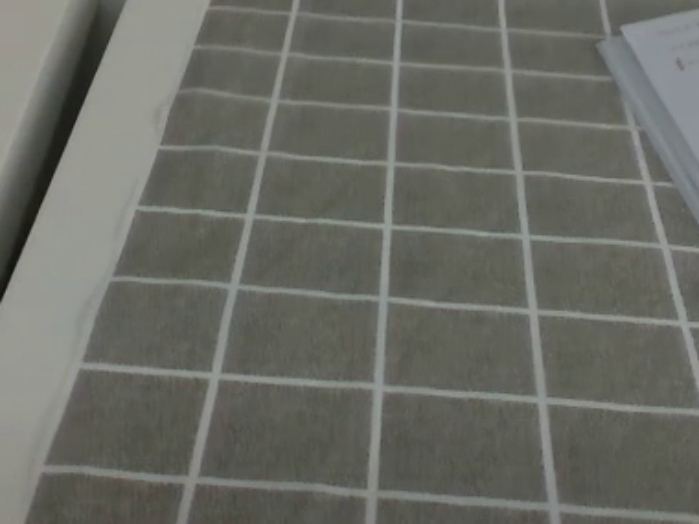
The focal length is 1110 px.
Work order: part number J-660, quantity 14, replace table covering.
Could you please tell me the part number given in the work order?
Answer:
Part number J-660
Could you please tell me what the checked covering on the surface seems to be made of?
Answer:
It seems to be made of woven fabric.
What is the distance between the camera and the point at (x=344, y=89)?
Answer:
18.4 in.
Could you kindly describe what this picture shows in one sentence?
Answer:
A grey cloth with a white grid pattern lies on a pale surface, with what looks like a stack of papers or a booklet at the upper right.
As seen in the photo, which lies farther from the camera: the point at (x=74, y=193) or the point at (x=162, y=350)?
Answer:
The point at (x=74, y=193).
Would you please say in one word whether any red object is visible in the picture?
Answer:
No
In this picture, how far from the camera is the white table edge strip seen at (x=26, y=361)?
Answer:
13.3 in.
